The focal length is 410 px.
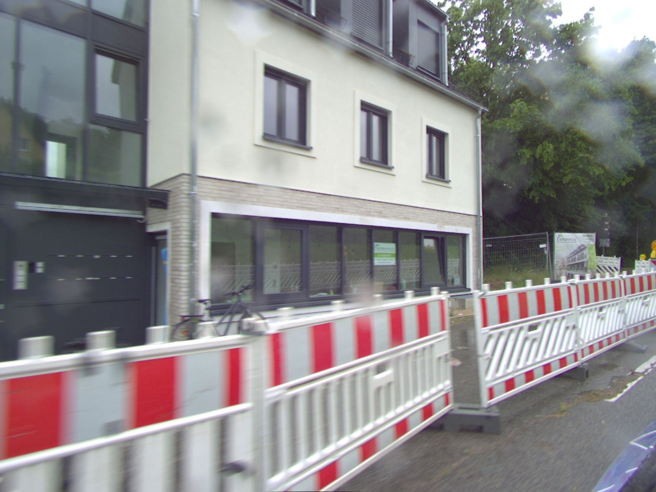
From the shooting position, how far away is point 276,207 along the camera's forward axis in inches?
288

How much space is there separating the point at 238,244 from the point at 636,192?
24.9m

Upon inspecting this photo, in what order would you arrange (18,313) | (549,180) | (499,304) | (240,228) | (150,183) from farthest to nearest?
(549,180), (499,304), (240,228), (150,183), (18,313)

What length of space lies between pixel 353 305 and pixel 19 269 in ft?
19.3

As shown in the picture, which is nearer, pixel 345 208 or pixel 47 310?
pixel 47 310

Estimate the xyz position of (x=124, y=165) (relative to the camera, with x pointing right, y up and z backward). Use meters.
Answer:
(-3.66, 1.39, -7.21)

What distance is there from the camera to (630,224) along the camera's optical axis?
26.5 metres

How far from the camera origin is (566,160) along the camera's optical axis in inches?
657

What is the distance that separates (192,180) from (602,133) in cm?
1728

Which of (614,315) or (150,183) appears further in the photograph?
(150,183)

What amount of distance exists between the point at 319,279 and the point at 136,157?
8.66 metres

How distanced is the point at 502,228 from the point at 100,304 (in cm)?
1768

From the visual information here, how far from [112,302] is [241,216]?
106 inches

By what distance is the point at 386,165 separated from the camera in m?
9.39

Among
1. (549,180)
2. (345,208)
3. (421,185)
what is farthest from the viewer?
(549,180)

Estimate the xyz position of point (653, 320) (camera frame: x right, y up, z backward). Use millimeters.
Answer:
(5519, -1215, -7084)

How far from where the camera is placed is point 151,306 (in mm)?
7464

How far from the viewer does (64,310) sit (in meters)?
6.52

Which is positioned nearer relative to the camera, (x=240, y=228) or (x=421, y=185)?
(x=240, y=228)

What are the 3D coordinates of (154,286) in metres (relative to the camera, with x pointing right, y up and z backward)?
(-3.22, -0.72, -7.48)

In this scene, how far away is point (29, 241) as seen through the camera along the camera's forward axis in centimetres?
622

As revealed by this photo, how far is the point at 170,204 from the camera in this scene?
21.6ft

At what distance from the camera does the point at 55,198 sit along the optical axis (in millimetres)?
6447
